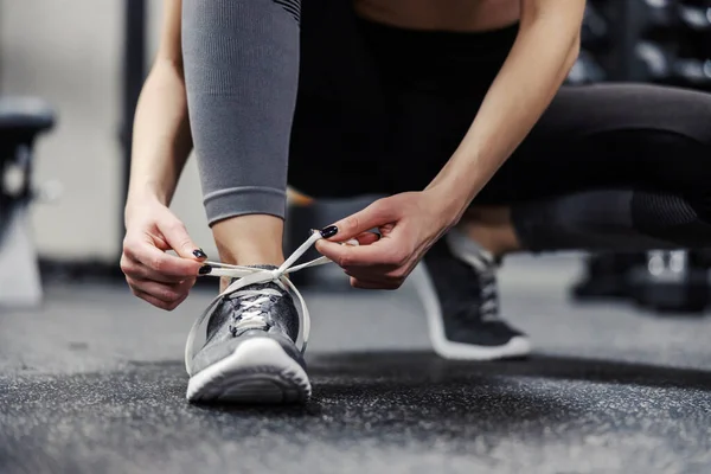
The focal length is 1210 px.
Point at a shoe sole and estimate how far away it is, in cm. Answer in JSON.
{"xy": [251, 377], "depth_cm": 97.1}
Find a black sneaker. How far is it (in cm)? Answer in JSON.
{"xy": [249, 348], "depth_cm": 95.3}
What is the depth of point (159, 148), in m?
1.194
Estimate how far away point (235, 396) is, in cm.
100.1
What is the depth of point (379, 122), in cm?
141.0
